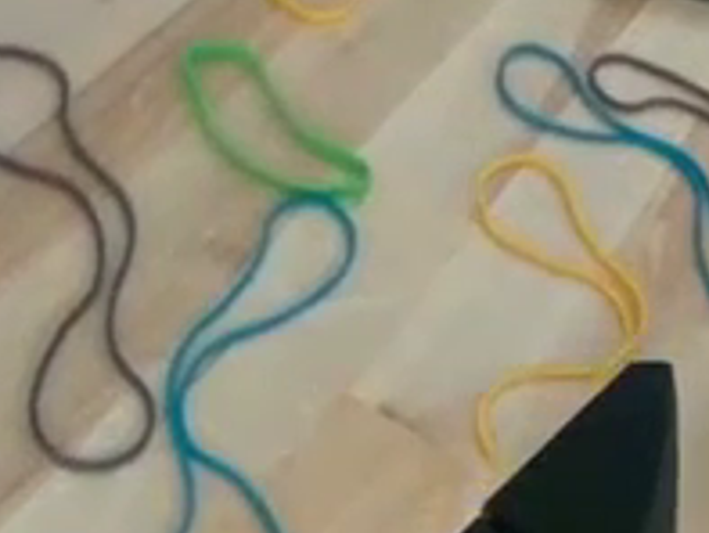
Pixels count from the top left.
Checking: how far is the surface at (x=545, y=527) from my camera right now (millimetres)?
72
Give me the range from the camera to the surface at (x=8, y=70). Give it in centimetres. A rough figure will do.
39
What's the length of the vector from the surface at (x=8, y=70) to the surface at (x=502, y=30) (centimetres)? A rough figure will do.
17
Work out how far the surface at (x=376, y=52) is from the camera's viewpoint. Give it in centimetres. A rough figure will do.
42
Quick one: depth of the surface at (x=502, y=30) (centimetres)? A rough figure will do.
44
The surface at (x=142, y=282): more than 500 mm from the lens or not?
Nope.
